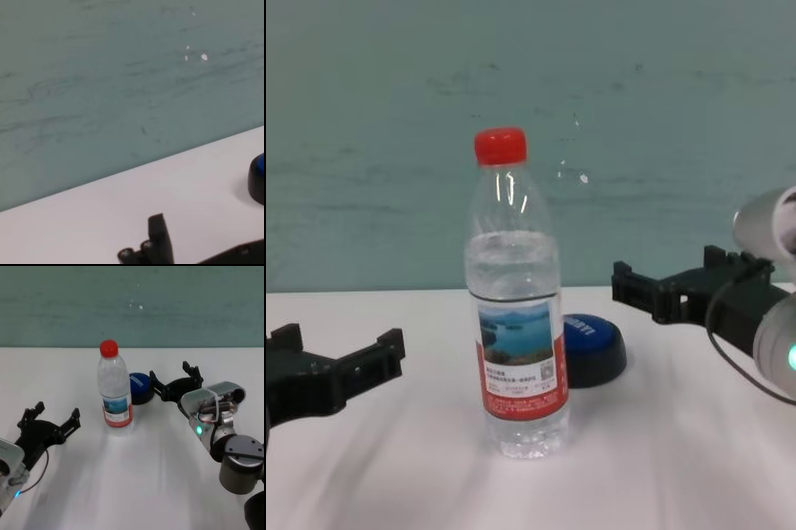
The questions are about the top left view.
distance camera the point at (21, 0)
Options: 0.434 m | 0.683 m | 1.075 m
0.434 m
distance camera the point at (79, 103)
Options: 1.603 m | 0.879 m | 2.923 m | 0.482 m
0.482 m
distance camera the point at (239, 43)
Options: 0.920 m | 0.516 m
0.516 m
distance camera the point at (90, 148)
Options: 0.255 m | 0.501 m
0.501 m
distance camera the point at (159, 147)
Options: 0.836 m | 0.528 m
0.528 m
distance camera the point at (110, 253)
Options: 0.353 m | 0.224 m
0.353 m
